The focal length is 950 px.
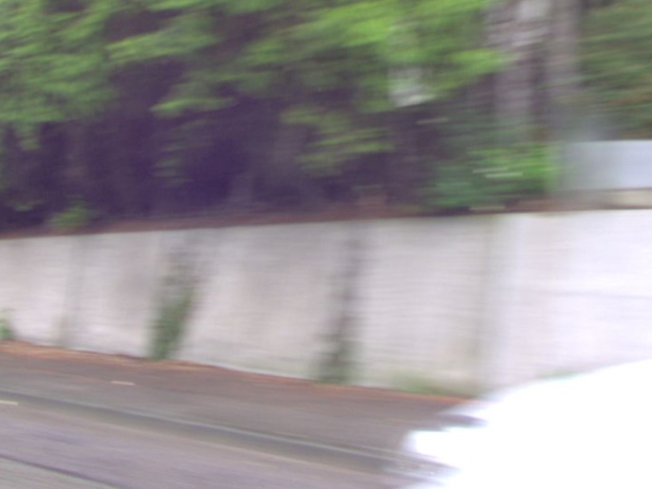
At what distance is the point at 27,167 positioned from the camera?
10764 mm

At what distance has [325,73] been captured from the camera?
22.5 ft

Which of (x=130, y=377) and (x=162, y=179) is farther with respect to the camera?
(x=162, y=179)

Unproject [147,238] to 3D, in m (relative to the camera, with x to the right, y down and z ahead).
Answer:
(-1.93, -0.06, 10.08)

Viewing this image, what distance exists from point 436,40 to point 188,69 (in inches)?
102

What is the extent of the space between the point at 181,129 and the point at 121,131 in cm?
100

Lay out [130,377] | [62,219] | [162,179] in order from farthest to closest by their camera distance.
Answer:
[62,219] → [162,179] → [130,377]

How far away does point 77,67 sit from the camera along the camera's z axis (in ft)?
24.7

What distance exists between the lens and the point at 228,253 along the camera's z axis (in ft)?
30.8

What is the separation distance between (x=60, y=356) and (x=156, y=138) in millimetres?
2613

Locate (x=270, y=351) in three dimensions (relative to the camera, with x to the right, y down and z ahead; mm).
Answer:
(-539, 986, 8929)

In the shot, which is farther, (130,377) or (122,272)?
(122,272)

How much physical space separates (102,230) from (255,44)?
4200mm

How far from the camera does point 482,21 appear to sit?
272 inches

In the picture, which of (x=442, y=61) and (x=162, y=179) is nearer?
(x=442, y=61)

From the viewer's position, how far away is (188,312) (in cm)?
956

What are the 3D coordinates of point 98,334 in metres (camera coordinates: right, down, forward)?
(-2.54, 0.98, 10.37)

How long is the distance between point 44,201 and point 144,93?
311 cm

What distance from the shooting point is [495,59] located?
266 inches

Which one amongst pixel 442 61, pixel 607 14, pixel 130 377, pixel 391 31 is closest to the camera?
pixel 391 31

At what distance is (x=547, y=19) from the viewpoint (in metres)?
8.76

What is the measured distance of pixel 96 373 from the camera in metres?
9.01

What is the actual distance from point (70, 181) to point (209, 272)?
2452 millimetres
